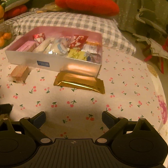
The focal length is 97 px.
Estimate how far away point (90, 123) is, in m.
0.157
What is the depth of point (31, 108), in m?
0.164
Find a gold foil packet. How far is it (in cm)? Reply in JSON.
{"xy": [80, 82], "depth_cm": 19.1}
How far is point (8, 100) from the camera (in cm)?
16.8
